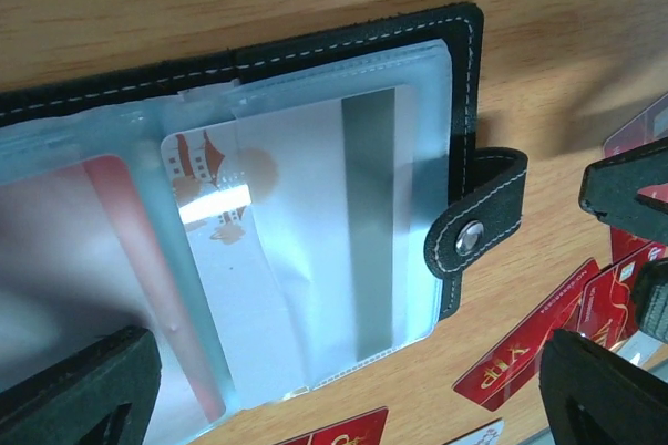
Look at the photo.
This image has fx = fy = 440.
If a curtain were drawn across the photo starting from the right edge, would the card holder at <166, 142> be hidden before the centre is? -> No.
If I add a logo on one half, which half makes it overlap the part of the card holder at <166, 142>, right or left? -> Left.
